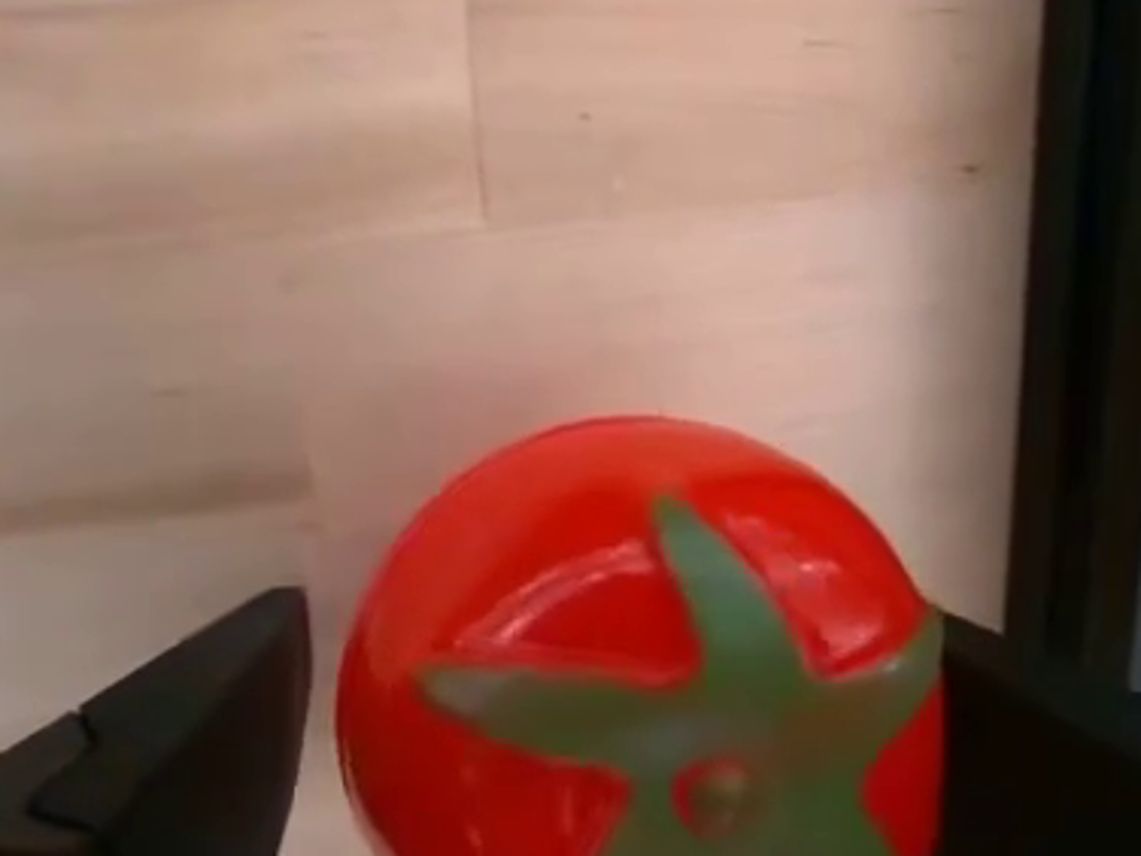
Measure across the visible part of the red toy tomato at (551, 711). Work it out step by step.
Real span: about 5.1 cm
Endpoints: (338, 711), (942, 711)
Span in the image = 942 - 338 = 604 px
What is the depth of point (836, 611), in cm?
7.9
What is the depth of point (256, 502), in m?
0.111
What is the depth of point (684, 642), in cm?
7.6
